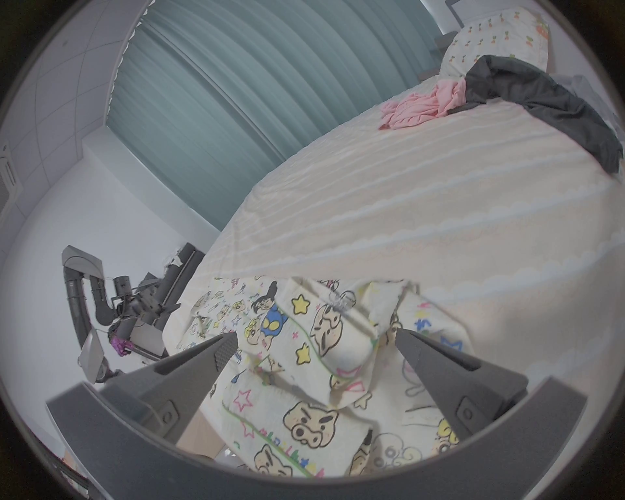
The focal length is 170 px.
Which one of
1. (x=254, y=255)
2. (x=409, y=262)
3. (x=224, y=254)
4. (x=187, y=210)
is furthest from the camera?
(x=187, y=210)

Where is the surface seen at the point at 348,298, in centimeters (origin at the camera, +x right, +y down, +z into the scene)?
(3.3, 4.3, 14.5)

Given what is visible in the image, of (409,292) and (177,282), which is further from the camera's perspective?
(177,282)

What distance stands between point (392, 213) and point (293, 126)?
4.735 ft

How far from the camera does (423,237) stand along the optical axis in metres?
0.171

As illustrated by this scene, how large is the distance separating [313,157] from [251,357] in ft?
2.673

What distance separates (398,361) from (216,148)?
204.6 centimetres

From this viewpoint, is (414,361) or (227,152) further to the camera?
(227,152)

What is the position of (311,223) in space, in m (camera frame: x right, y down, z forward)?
(-0.001, -0.056, 0.349)

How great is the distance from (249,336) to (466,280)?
28.1cm

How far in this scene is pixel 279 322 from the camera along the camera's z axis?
0.187 meters

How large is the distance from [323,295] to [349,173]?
32.8 centimetres

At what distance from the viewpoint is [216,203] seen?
79.43 inches

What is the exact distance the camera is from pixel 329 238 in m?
0.281

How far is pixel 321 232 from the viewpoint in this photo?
306mm

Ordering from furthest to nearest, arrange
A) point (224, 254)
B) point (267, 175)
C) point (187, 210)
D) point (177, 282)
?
point (187, 210)
point (177, 282)
point (267, 175)
point (224, 254)

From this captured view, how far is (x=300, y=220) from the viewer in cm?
39.3

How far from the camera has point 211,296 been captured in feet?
1.444

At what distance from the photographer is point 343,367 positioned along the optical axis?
10.6cm

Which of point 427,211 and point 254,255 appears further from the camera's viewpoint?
point 254,255

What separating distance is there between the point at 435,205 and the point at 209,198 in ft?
7.934

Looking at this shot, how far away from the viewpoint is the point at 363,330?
11.9 cm

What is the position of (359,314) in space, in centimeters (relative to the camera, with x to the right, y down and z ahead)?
(3.9, 5.3, 13.0)
